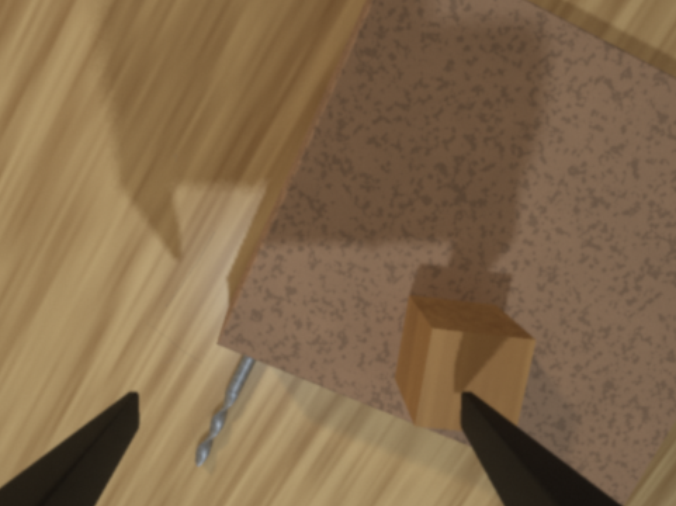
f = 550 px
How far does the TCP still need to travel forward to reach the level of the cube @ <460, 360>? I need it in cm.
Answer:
1.0
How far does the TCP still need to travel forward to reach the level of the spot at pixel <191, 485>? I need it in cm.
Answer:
8.3
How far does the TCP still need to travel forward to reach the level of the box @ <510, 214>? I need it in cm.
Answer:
3.8
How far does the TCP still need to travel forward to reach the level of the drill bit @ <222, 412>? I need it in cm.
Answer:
7.6
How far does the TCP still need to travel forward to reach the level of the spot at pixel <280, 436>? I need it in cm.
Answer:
8.3
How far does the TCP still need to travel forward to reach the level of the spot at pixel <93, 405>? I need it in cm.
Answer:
8.0
